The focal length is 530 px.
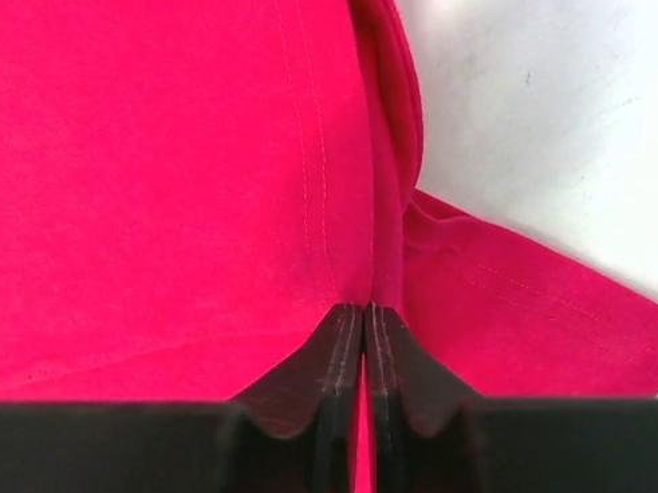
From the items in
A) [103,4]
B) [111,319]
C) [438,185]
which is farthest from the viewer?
[111,319]

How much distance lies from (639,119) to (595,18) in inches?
1.36

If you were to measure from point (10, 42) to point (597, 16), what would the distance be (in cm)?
16.8

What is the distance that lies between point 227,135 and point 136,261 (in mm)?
55

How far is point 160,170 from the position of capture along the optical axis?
167mm

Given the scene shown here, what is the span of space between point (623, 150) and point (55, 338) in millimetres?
203

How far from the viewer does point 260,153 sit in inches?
6.32

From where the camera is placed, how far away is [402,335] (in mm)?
112

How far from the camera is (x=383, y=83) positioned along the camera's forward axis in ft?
0.484

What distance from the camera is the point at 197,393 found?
199 mm

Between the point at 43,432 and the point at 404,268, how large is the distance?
0.500 ft

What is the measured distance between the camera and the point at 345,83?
5.69 inches

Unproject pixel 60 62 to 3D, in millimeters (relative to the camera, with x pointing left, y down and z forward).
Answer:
(76, -53, 154)

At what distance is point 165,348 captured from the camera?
193 mm

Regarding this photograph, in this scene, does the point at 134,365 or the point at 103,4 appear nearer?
the point at 103,4

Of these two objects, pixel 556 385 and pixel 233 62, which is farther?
pixel 556 385

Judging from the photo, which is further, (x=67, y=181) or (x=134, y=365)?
(x=134, y=365)

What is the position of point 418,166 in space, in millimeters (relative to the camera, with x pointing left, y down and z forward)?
(-27, -24, 156)

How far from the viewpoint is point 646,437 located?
0.098 ft

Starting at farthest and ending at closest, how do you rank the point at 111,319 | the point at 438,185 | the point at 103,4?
1. the point at 111,319
2. the point at 438,185
3. the point at 103,4

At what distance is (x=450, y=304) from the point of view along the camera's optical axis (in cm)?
18.5

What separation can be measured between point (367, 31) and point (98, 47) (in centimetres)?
7.6

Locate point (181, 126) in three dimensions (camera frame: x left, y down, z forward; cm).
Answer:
(4.4, -3.6, 16.0)
